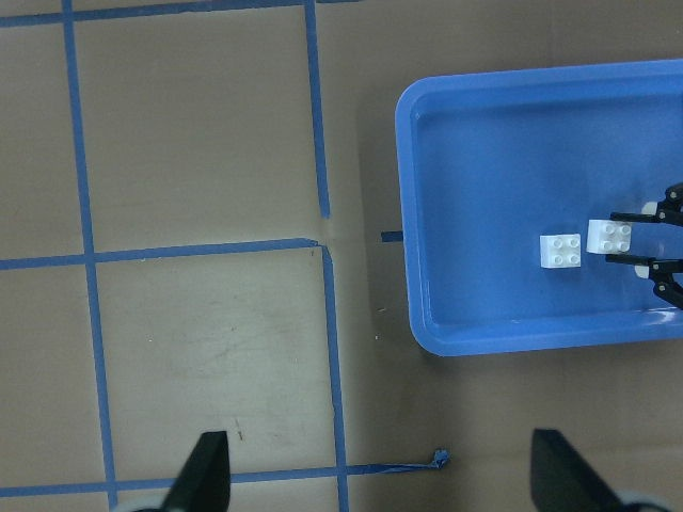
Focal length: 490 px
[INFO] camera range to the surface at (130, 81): 49.5 cm.
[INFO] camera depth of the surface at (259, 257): 50.4 cm.
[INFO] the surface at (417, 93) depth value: 46.1 cm.
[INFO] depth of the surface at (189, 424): 51.3 cm.
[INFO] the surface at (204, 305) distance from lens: 50.7 cm.
